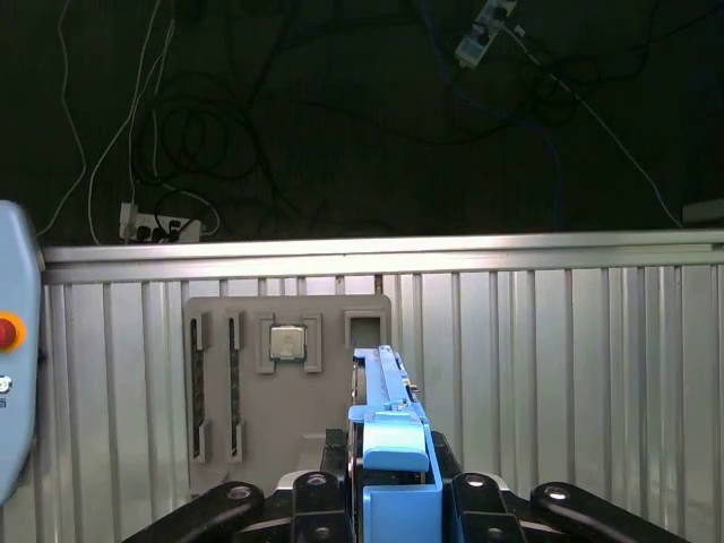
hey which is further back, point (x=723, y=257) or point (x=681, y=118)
point (x=681, y=118)

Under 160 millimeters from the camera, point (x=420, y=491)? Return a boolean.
true

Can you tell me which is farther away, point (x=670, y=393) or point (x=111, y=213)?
point (x=111, y=213)

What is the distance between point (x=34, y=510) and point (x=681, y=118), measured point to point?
1722 millimeters

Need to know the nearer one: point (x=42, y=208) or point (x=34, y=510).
point (x=34, y=510)

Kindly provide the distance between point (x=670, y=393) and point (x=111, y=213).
1370 millimeters

